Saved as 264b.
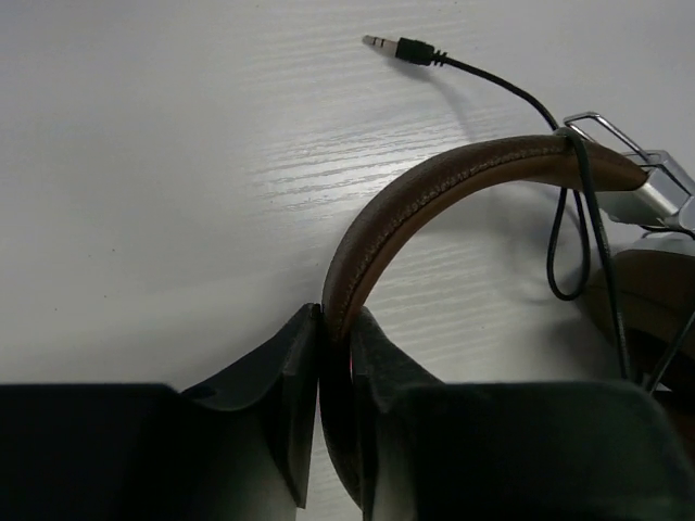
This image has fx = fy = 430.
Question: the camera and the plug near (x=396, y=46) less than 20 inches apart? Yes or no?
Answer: Yes.

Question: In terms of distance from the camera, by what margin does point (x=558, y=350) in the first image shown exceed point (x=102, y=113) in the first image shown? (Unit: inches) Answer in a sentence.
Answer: Measured from the camera, point (x=558, y=350) in the first image shown sits behind point (x=102, y=113) in the first image shown by 1.3 inches.

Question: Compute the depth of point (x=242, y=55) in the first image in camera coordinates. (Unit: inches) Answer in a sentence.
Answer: Point (x=242, y=55) in the first image appears at a camera distance of 6.3 inches.

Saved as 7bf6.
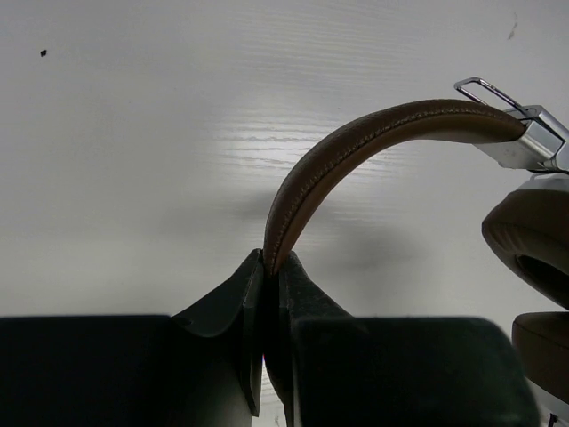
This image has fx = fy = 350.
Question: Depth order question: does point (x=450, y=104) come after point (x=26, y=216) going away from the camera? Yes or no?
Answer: No.

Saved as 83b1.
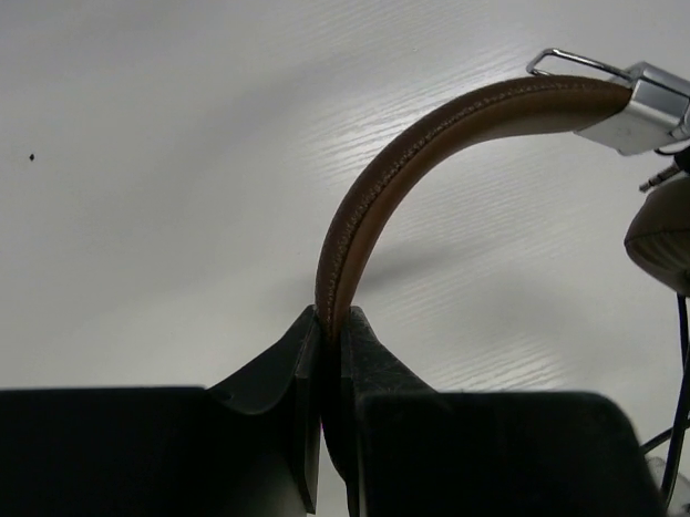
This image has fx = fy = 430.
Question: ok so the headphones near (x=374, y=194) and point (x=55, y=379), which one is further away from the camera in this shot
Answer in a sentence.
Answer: Checking the headphones near (x=374, y=194) against point (x=55, y=379), the farther from the camera turns out to be point (x=55, y=379).

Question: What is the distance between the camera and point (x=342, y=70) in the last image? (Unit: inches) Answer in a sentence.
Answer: The distance from the camera to point (x=342, y=70) in the last image is 11.7 inches.

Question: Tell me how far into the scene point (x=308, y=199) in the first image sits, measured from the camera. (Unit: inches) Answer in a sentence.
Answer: The depth of point (x=308, y=199) in the first image is 6.5 inches.

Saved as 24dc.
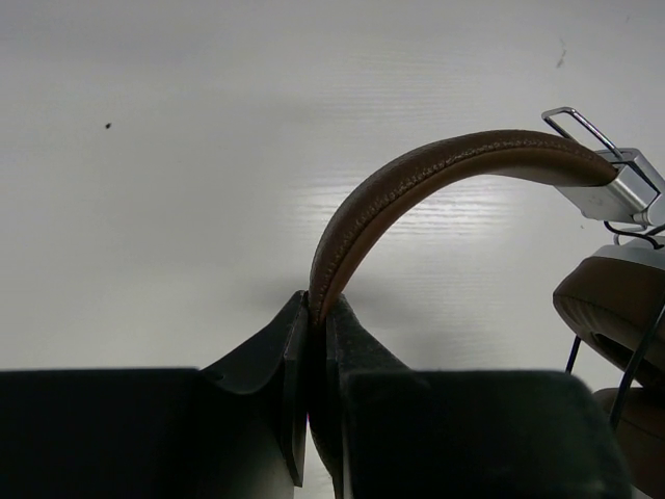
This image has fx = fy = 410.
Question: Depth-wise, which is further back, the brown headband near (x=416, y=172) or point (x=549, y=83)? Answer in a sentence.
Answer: Of the brown headband near (x=416, y=172) and point (x=549, y=83), the more distant from the viewpoint is point (x=549, y=83).

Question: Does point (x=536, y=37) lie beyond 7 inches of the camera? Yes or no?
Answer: Yes.

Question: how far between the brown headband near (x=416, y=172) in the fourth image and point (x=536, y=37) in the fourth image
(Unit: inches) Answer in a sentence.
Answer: Going straight from the brown headband near (x=416, y=172) in the fourth image to point (x=536, y=37) in the fourth image covers 12.5 inches.

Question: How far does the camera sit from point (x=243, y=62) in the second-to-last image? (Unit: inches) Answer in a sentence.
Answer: The distance between the lens and point (x=243, y=62) in the second-to-last image is 11.7 inches.

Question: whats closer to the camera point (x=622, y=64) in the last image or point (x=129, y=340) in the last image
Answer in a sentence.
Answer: For point (x=622, y=64) in the last image versus point (x=129, y=340) in the last image, closer to the camera is point (x=129, y=340) in the last image.

